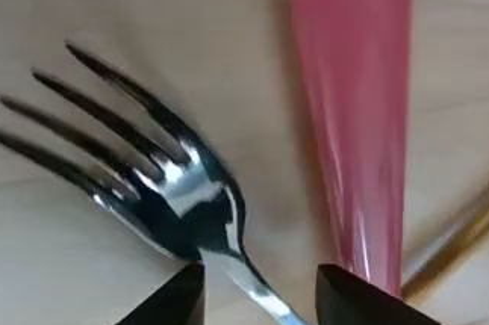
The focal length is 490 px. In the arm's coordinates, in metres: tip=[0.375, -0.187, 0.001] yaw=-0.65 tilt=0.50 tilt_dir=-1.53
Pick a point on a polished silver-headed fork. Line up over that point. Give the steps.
Polished silver-headed fork: at (173, 200)
Going straight down, the gripper lands at: (249, 265)
Gap right in the picture ≈ -0.017 m
Gap up in the picture ≈ 0.024 m
Picture right, in the arm's axes = (cos(yaw), sin(yaw)) = (cos(-0.65), sin(-0.65)) = (0.796, -0.605)
Picture up, in the arm's axes = (-sin(yaw), cos(yaw)) = (0.605, 0.796)
Move = gap right × picture right + gap up × picture up = -0.017 × (0.796, -0.605) + 0.024 × (0.605, 0.796) = (0.001, 0.029) m
Target = tip + move = (0.375, -0.187) + (0.001, 0.029) = (0.376, -0.158) m
Length of the move = √(0.001² + 0.029²) = 0.029 m
Already lined up (within 0.02 m)? 0.029 ≥ 0.02, so no
